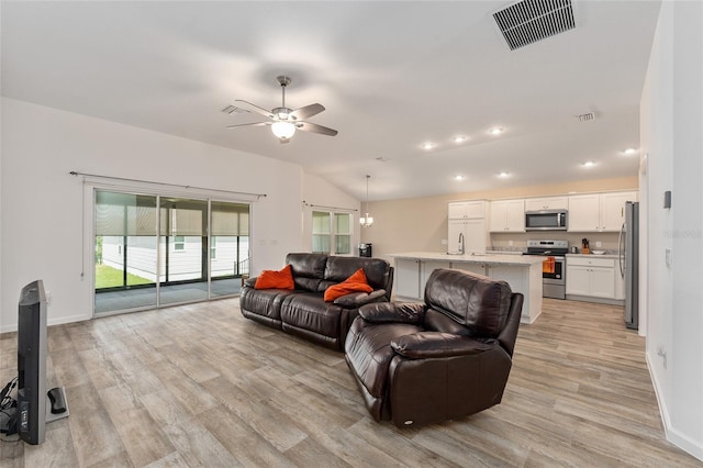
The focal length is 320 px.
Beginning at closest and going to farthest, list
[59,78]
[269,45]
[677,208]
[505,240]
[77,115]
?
[677,208] → [269,45] → [59,78] → [77,115] → [505,240]

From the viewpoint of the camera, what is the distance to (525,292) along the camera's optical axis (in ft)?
14.8

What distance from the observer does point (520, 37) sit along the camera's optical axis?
2670 millimetres

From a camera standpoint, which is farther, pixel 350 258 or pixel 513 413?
pixel 350 258

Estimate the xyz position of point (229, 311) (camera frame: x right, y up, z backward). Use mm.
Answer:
(-1965, -1242, -5117)

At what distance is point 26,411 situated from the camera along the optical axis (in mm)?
1917

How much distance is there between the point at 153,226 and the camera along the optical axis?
5273 millimetres

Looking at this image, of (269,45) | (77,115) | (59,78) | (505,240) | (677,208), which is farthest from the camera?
(505,240)

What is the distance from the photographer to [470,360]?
203 centimetres

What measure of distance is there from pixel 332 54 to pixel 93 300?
4749 millimetres

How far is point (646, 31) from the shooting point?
256cm

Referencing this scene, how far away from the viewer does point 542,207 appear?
22.2 ft

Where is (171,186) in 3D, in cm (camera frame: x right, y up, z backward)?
(-303, 81, -538)

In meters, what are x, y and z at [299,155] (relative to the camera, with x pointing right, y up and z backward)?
(-1.08, 1.63, -6.61)

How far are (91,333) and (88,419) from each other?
2296 millimetres

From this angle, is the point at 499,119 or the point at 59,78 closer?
the point at 59,78

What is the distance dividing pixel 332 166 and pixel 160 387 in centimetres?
576

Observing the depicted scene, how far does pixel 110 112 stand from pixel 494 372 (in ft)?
18.0

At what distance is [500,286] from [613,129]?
14.1 feet

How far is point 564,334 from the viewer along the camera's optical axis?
4047 mm

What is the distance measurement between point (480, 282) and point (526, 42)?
2.11 m

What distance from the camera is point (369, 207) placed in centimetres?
1030
